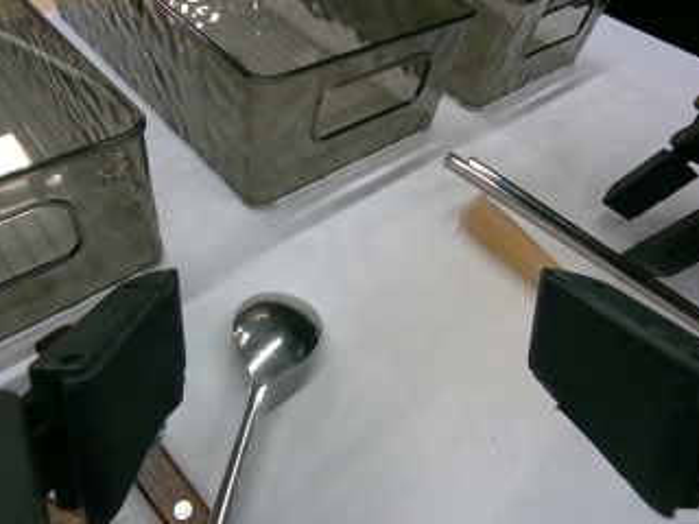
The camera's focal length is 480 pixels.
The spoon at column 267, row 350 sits 19 centimetres from the camera.
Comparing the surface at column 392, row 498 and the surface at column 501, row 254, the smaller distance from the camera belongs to the surface at column 392, row 498.
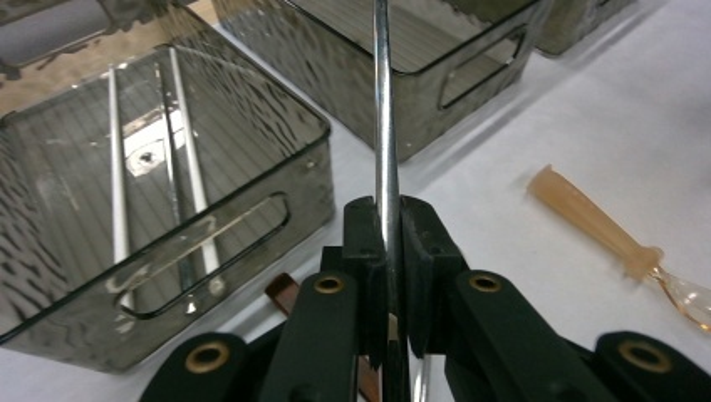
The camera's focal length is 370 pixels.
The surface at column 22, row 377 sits 18 centimetres from the camera.
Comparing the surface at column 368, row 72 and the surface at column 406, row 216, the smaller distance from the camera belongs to the surface at column 406, row 216.
